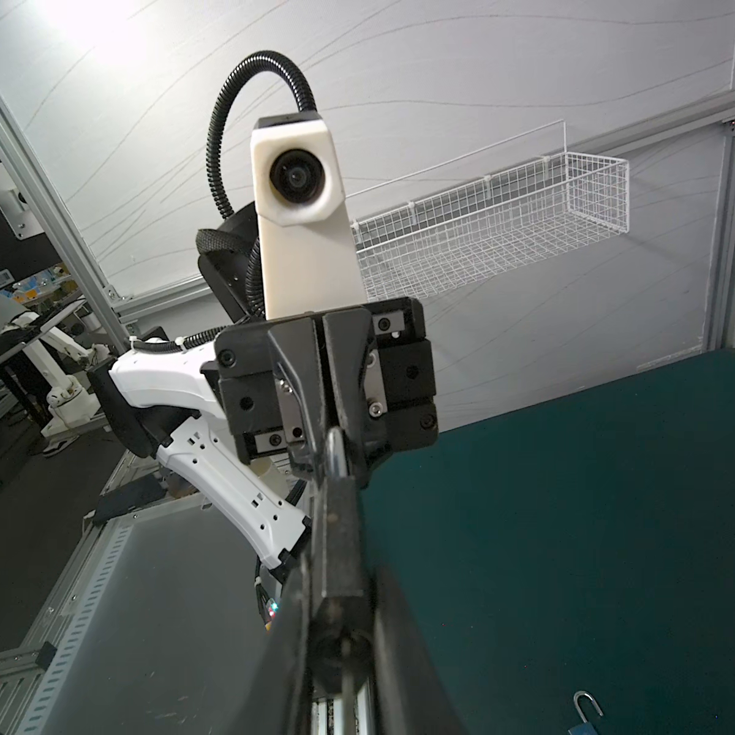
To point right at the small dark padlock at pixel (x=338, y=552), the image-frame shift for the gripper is up.
